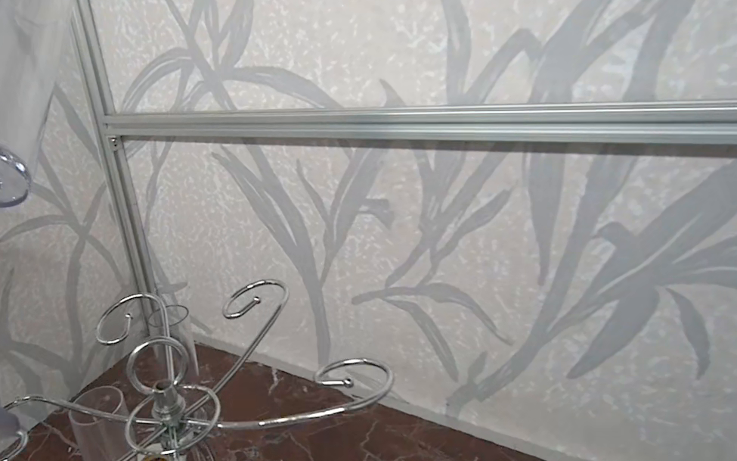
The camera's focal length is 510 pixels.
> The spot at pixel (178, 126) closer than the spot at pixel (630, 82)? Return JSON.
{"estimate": false}
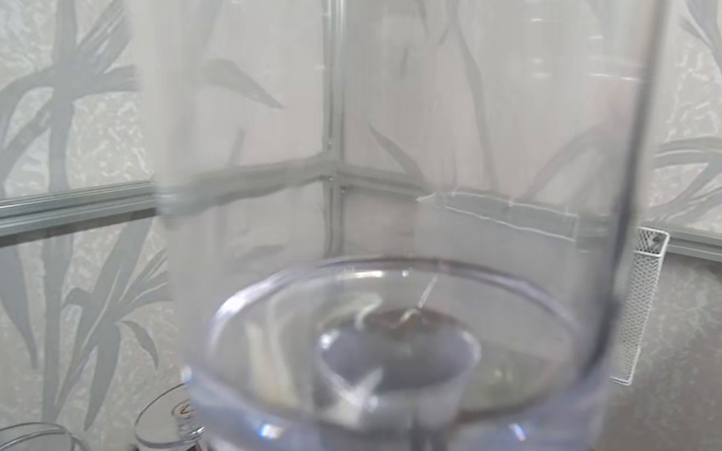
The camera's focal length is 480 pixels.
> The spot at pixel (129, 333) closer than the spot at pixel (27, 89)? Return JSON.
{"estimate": false}
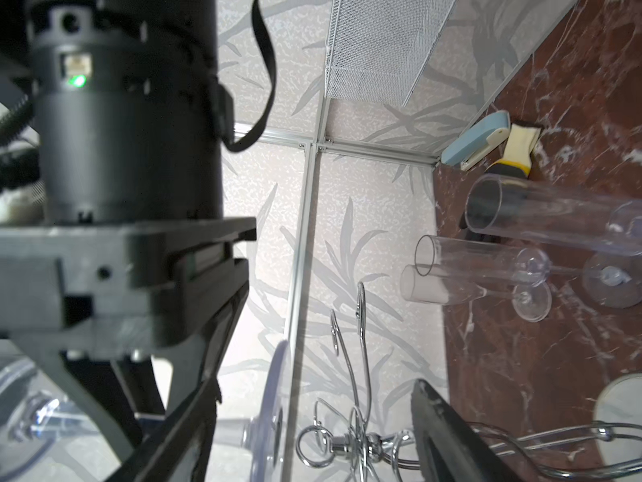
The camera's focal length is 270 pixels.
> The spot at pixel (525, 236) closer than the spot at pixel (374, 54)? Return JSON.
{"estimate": true}
